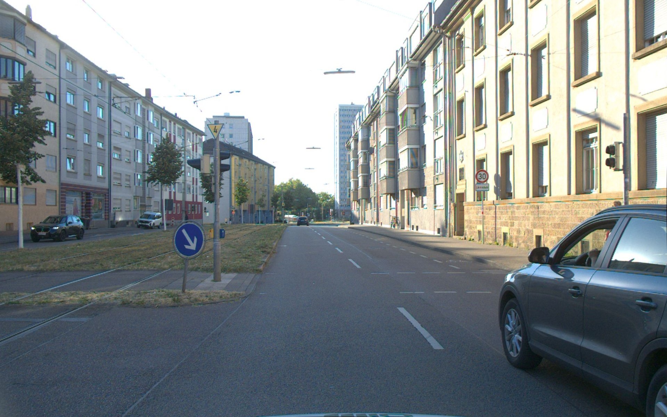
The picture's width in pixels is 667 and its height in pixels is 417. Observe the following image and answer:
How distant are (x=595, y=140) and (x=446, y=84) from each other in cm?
1619

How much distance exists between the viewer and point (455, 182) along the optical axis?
1231 inches

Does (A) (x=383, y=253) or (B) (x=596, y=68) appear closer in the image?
(B) (x=596, y=68)

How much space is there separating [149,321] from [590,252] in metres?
6.03

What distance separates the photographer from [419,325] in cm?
786

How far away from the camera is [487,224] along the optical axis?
25.8 meters

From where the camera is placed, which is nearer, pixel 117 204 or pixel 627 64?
pixel 627 64

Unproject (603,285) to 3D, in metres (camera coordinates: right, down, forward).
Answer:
(1.97, 0.57, 4.18)

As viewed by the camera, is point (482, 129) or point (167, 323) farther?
point (482, 129)

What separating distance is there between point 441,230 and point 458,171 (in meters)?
4.32

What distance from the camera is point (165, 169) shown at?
4517 cm

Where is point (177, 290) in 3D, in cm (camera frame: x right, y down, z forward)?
(-302, 153, 1052)

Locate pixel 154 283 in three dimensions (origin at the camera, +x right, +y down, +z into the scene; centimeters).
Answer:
(-401, 163, 1222)

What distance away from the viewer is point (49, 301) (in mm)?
9719

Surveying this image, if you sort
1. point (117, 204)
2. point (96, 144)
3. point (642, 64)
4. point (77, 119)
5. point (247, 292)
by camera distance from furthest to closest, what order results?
point (117, 204), point (96, 144), point (77, 119), point (642, 64), point (247, 292)

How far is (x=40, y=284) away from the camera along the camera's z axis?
40.2 feet

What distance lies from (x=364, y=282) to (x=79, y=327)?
6.78m

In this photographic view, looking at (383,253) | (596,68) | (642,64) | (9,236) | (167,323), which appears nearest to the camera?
(167,323)

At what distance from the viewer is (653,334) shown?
3.54m

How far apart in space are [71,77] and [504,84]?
137 feet

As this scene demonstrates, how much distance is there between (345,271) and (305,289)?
380 centimetres

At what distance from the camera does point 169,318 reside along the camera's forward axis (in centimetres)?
838

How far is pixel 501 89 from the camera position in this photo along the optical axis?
80.0 feet
